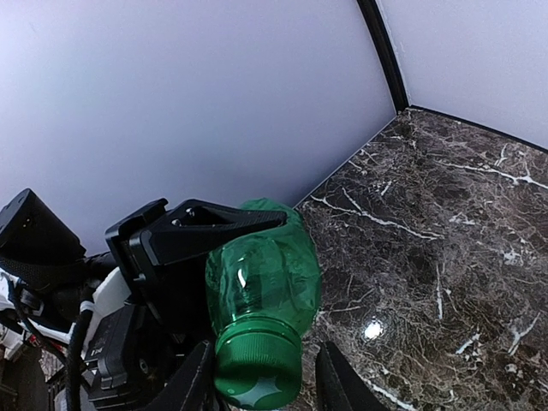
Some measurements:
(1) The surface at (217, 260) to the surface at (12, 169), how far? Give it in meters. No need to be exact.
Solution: About 0.47m.
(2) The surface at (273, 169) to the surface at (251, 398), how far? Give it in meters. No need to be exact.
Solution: About 0.54m.
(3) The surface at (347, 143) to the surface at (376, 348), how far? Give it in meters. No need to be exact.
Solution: About 0.47m.
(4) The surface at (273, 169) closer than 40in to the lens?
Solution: Yep.
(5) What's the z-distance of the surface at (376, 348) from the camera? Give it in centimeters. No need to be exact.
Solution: About 34cm.
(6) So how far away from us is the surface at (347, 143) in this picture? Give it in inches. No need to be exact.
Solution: About 26in.
